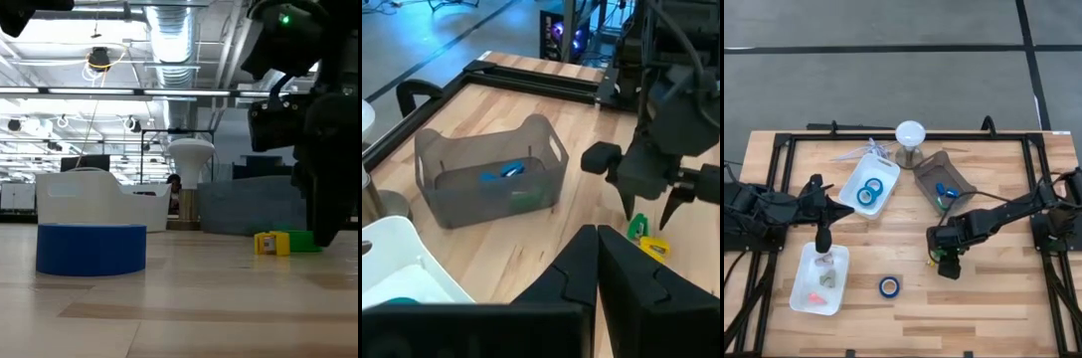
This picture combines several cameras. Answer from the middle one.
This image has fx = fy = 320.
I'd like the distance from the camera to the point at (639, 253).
approx. 3.1 inches
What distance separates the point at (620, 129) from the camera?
approx. 25.0 inches
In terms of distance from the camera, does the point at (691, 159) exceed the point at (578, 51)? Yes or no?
no
